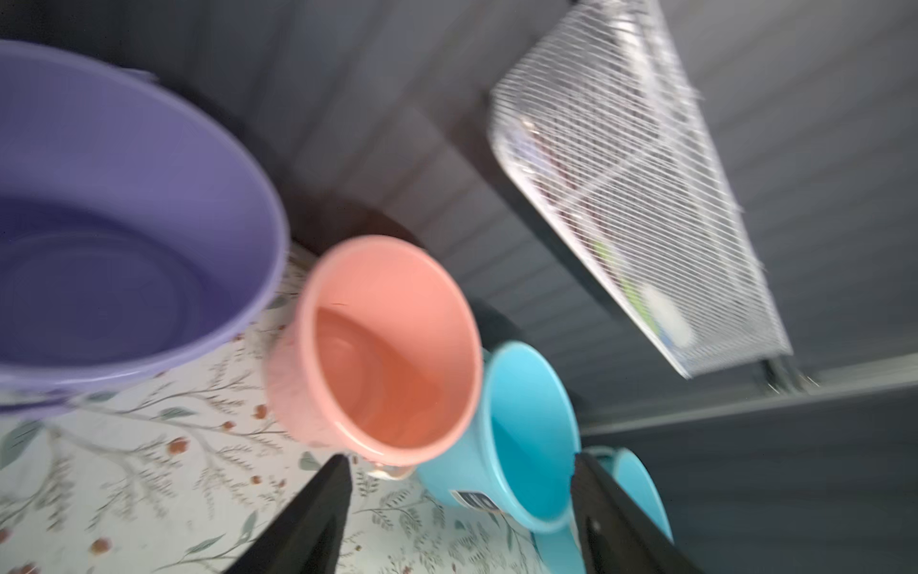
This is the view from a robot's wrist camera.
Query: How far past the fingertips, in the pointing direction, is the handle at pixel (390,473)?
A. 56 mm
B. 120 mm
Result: B. 120 mm
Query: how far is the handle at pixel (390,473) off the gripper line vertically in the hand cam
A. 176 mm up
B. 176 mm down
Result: B. 176 mm down
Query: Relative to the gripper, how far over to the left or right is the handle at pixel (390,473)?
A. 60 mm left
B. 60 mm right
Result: A. 60 mm left
